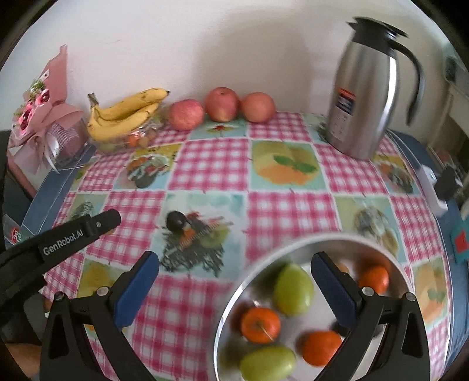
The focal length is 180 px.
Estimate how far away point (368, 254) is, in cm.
15.7
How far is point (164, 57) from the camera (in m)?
0.286
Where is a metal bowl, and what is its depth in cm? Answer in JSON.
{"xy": [359, 253], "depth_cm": 16.2}
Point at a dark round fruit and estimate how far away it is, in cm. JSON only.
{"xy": [176, 220], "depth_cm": 21.5}
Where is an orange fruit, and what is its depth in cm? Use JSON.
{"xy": [259, 323], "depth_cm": 12.8}
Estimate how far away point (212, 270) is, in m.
0.191
